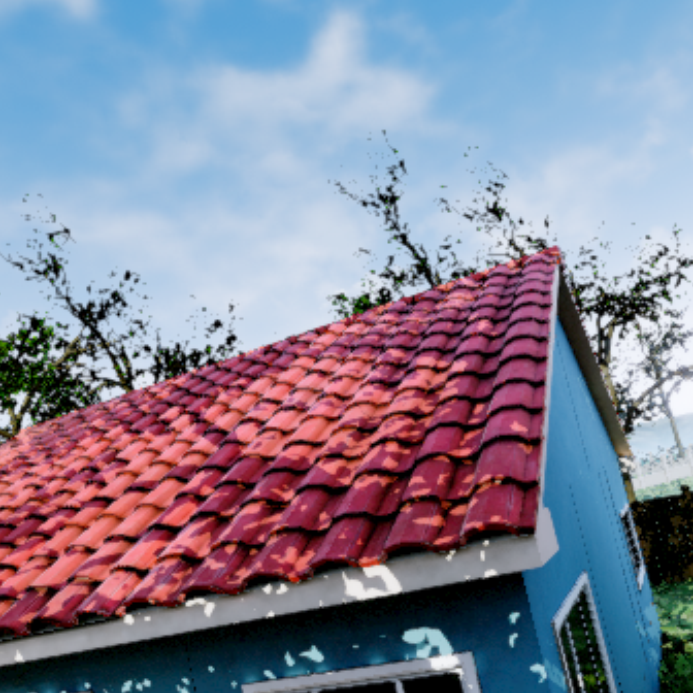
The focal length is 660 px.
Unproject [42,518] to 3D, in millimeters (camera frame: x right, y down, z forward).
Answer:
(-3425, 2030, 7898)

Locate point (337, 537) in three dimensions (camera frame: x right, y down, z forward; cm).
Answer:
(-5, 132, 444)

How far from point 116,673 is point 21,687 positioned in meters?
1.19

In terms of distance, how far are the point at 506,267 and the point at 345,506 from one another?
5.71 metres

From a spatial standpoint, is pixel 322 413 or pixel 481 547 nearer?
pixel 481 547

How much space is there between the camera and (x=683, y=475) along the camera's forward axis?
54.0 metres

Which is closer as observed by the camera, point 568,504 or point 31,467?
point 568,504

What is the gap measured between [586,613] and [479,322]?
3327mm

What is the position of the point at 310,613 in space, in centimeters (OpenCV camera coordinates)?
(-28, 212, 504)

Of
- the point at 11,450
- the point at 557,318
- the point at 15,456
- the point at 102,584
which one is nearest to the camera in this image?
the point at 102,584

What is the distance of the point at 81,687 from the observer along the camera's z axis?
601 centimetres

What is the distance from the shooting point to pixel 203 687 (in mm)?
5419

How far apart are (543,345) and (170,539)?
3.86m

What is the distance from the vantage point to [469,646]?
14.5 feet

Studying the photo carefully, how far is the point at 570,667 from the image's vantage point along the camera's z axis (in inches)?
192

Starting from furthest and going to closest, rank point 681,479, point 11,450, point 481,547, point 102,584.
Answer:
point 681,479, point 11,450, point 102,584, point 481,547

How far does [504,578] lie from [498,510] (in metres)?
0.81

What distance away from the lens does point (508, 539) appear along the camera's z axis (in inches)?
149

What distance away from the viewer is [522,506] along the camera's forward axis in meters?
3.96

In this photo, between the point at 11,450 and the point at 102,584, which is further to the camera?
the point at 11,450

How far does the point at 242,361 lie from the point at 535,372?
20.0 feet

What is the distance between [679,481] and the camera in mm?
50616

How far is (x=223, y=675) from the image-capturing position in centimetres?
534
